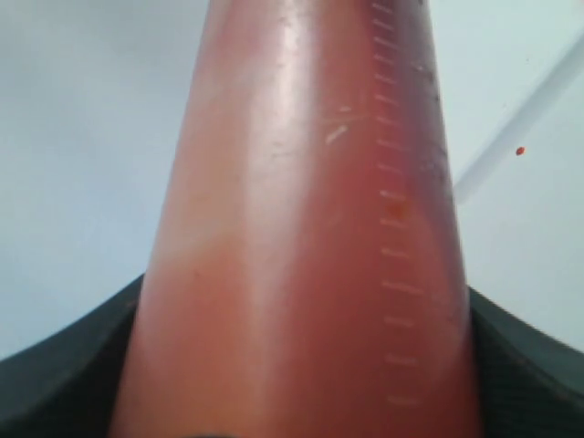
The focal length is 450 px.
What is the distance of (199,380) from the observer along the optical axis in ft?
0.237

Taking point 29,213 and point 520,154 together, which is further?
point 29,213

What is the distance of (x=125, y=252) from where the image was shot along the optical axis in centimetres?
50.1

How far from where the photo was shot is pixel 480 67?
41.3 centimetres

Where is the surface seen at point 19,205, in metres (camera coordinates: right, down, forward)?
(-0.256, 0.007, 0.429)

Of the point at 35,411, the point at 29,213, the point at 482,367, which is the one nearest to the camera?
the point at 35,411

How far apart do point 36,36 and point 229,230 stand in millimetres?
404

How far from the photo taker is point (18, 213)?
431 millimetres

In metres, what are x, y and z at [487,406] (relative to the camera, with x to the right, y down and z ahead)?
(0.039, 0.041, 0.089)

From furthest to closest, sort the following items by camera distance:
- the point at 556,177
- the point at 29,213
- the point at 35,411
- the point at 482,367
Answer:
the point at 29,213 > the point at 556,177 > the point at 482,367 > the point at 35,411

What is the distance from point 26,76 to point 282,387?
423 millimetres

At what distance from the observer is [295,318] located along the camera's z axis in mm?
72

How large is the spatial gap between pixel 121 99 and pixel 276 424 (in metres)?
0.434

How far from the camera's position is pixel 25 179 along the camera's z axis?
1.388 ft

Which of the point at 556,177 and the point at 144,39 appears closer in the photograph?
the point at 556,177

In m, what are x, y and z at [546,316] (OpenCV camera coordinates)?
(0.172, 0.079, 0.306)

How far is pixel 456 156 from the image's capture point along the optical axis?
1.329ft

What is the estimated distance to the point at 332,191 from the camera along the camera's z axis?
0.263ft

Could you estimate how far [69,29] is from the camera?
15.92 inches

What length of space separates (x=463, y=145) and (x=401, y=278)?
14.03 inches

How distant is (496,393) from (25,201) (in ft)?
1.482

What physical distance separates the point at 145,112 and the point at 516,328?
436 millimetres

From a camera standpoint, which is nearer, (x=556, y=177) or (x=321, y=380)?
(x=321, y=380)
